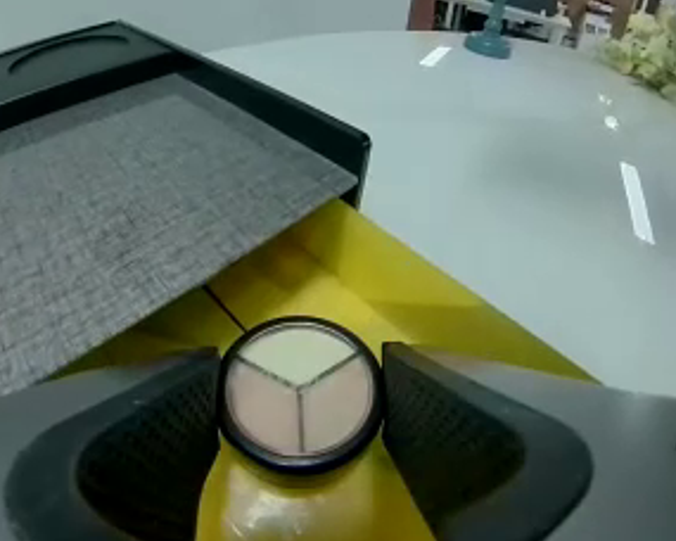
distance camera to the black box at 48,214: 9.9 cm
compact (x, y): 297,395
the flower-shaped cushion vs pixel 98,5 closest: No flower-shaped cushion visible
pixel 551,186 depth (from camera): 24.9 cm
